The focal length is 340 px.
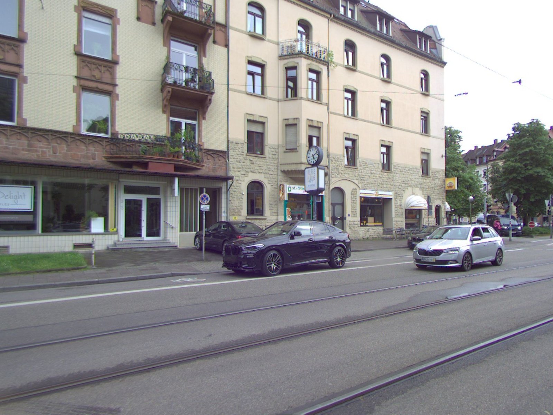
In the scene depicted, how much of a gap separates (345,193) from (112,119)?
15.1 m

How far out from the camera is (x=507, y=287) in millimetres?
7192

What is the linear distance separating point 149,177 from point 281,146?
25.8 feet

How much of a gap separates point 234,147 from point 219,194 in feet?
8.99

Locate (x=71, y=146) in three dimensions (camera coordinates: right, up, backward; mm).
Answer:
(-9022, 2596, -15445)

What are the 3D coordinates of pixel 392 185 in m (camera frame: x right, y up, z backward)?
(9.23, 1.65, -26.67)

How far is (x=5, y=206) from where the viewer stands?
55.4 ft

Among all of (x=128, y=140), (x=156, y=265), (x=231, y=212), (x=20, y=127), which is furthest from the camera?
(x=231, y=212)

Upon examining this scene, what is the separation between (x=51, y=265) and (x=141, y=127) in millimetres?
8603

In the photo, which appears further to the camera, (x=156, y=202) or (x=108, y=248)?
(x=156, y=202)

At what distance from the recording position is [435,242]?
11180 mm

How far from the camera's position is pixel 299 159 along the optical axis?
67.6ft

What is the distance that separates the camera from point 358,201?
81.0 feet

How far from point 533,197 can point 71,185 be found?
165 feet

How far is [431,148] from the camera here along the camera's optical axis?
29569 mm

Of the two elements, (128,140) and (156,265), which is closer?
(156,265)

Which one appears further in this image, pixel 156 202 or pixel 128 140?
pixel 156 202

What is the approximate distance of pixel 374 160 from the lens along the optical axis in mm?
25703

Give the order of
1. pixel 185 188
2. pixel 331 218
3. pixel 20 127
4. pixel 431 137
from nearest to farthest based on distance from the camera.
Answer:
1. pixel 20 127
2. pixel 185 188
3. pixel 331 218
4. pixel 431 137

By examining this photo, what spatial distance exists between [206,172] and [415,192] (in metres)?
18.6

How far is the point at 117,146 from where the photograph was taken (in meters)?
16.4

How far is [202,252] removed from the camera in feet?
47.5

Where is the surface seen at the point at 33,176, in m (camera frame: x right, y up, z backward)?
(-10.56, 1.29, -15.27)
